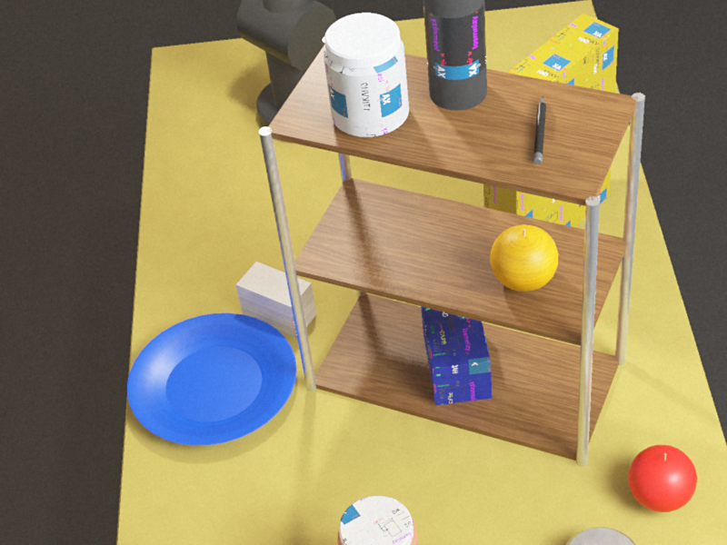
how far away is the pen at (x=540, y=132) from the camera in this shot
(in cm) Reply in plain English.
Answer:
Roughly 138 centimeters from the viewpoint.
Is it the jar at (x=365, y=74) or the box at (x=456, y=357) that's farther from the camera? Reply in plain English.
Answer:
The box is further away.
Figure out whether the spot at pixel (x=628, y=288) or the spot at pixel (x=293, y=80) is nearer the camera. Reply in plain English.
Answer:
I'd say the spot at pixel (x=628, y=288).
